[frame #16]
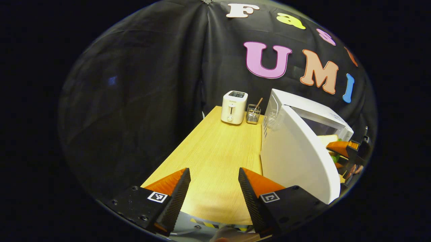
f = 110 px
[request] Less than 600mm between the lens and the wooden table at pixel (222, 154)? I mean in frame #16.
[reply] Yes.
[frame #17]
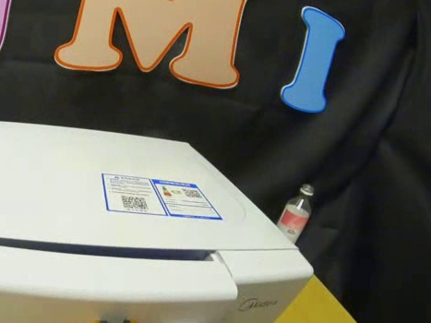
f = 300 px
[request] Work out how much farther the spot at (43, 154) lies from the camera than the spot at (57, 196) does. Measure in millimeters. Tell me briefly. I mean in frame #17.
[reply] 54mm.
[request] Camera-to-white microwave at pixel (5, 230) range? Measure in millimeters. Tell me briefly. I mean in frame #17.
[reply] Maybe 113mm.
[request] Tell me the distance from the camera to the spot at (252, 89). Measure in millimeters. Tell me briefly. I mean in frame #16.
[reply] Around 689mm.
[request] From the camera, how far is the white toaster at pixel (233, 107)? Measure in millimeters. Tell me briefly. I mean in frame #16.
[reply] About 522mm from the camera.
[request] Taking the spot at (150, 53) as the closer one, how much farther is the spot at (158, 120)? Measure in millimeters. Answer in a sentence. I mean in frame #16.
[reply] Depth difference is 155mm.
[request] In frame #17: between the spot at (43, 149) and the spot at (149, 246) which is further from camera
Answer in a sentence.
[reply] That would be the spot at (43, 149).
